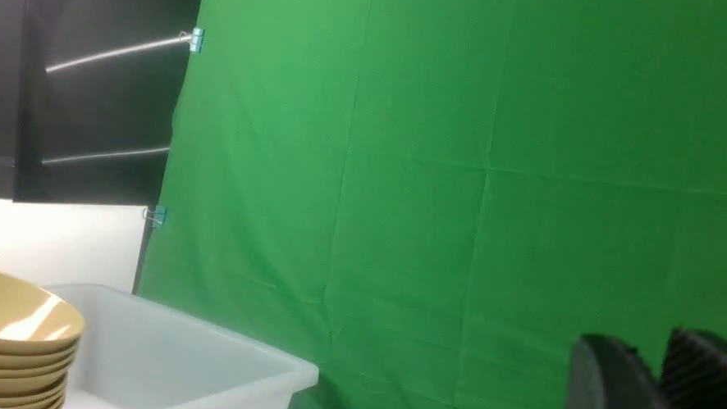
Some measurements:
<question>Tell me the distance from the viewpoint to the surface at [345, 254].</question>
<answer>85.1cm</answer>
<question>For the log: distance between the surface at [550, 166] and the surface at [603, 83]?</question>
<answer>9.2cm</answer>
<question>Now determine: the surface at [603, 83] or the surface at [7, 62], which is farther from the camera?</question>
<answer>the surface at [7, 62]</answer>
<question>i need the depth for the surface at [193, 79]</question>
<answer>98.9cm</answer>
